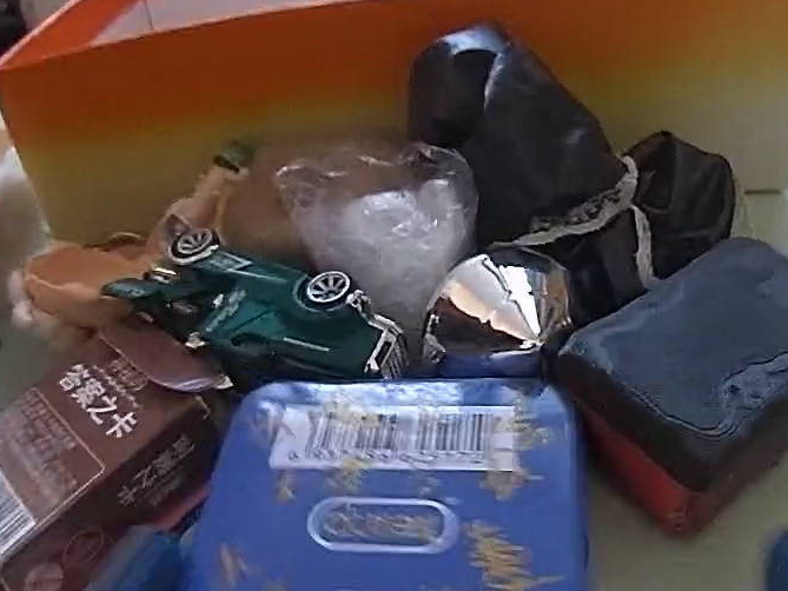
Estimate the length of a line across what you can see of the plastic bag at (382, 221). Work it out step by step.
Physical span ≈ 3.3 cm
Opposite edges: (339, 269), (447, 151)
Span in pixels = √((447 - 339)² + (269 - 151)²) = 160 px
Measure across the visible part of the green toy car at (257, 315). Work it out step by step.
Physical span ≈ 2.5 cm
Opposite edges: (238, 380), (274, 263)
Span in pixels = √((274 - 238)² + (380 - 263)²) = 122 px
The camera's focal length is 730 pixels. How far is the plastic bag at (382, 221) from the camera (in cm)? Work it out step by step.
Depth = focal length × physical span / span in pixels = 730 × 3.3 / 160 = 15.1 cm
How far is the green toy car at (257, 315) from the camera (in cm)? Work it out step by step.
Depth = focal length × physical span / span in pixels = 730 × 2.5 / 122 = 15.0 cm
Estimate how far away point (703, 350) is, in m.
0.123
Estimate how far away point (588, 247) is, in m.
0.147
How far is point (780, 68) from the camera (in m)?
0.176
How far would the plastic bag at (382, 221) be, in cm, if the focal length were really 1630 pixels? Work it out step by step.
Depth = focal length × physical span / span in pixels = 1630 × 3.3 / 160 = 33.6 cm
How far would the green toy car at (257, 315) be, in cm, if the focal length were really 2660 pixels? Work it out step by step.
Depth = focal length × physical span / span in pixels = 2660 × 2.5 / 122 = 54.5 cm
